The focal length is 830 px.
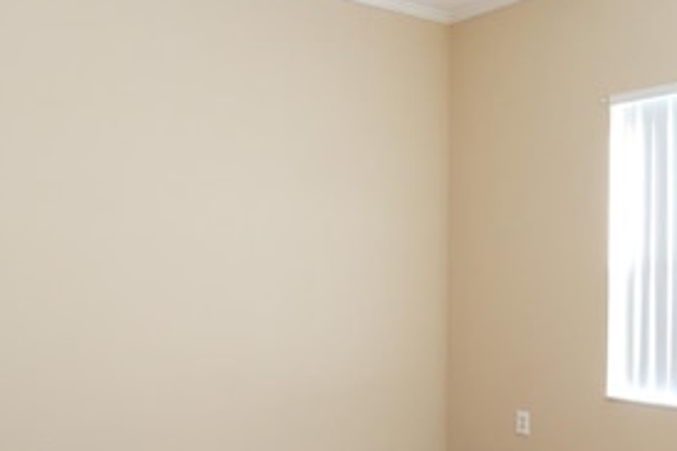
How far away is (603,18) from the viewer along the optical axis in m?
4.41

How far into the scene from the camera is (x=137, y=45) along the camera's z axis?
13.0 ft

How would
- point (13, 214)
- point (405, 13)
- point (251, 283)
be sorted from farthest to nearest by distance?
point (405, 13) → point (251, 283) → point (13, 214)

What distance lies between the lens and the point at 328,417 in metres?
4.52

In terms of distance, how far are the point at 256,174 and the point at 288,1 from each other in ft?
3.13

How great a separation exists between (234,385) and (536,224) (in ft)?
6.16

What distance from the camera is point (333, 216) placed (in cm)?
464

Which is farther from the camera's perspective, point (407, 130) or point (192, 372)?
point (407, 130)

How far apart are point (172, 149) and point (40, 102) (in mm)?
659

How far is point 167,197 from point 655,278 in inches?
95.1

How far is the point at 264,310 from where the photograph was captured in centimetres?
431

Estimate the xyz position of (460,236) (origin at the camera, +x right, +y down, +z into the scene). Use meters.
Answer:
(0.72, 0.08, 5.10)

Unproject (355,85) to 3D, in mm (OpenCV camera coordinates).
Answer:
(85, -774, 4787)

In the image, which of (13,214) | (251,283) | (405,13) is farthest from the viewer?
(405,13)

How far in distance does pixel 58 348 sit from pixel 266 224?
1.28 meters

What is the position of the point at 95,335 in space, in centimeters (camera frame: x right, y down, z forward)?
(-113, 51, 372)

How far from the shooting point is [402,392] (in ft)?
16.0

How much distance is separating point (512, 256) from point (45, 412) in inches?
105

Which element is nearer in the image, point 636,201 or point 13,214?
point 13,214

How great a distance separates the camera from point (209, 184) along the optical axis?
4.15 m

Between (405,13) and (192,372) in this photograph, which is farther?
(405,13)

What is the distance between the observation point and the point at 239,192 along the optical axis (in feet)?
14.0

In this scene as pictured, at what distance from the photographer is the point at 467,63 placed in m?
5.13
